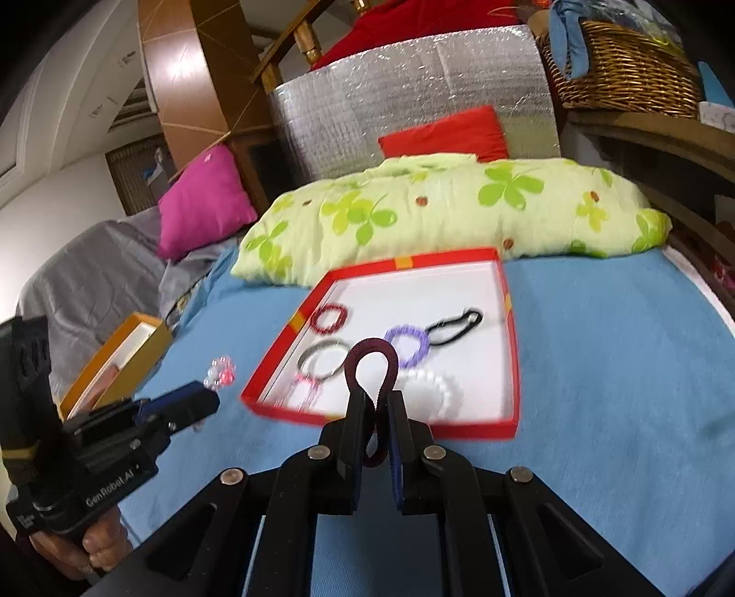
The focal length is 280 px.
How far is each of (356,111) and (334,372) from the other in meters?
0.953

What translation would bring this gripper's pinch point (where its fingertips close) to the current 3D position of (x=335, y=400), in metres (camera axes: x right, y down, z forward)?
(-0.037, 0.038, 0.139)

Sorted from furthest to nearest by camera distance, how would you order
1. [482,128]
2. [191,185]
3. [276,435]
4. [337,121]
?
[337,121] > [191,185] > [482,128] > [276,435]

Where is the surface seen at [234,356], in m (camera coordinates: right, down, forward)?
(-0.214, 0.051, 0.400)

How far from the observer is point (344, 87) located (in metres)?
0.737

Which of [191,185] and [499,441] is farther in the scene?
[191,185]

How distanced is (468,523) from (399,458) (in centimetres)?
3.2

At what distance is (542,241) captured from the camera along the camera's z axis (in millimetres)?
331

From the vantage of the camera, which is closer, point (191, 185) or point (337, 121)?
point (191, 185)

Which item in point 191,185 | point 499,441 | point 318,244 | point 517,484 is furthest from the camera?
point 191,185

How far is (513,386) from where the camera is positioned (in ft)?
0.697

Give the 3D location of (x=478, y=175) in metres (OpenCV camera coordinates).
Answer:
(0.161, -0.225, 0.364)

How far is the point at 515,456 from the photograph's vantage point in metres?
0.172

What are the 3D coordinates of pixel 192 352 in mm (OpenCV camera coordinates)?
(-345, 55, 461)

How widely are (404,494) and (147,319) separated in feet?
2.492

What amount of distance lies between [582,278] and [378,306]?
284 mm

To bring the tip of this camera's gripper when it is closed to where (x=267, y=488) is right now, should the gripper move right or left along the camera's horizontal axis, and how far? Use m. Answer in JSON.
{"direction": "left", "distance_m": 0.031}

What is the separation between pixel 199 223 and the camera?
0.741 m

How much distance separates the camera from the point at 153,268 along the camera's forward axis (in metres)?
0.688

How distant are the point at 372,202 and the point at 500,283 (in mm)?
244

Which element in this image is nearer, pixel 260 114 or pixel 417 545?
pixel 417 545

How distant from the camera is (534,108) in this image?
583 millimetres

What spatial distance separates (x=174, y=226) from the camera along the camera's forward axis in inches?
28.40

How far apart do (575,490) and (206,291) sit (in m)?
0.803

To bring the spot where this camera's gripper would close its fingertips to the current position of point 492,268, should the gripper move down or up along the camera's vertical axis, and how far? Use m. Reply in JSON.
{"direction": "up", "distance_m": 0.112}

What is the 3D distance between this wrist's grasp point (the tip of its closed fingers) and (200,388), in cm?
11.5

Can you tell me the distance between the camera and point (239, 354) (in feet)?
1.312
